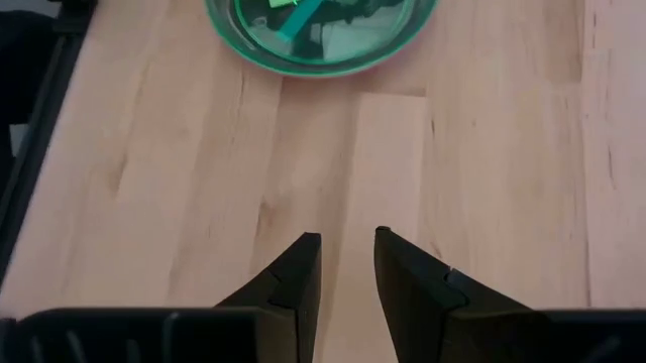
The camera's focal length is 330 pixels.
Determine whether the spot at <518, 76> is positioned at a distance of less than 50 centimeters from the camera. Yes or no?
yes
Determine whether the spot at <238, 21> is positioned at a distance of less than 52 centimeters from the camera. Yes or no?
yes
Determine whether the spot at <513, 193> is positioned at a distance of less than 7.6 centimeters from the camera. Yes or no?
no
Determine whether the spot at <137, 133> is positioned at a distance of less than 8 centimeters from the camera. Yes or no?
no
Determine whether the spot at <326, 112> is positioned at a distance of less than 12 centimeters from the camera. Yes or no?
no
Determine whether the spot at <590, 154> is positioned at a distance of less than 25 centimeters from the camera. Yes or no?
yes
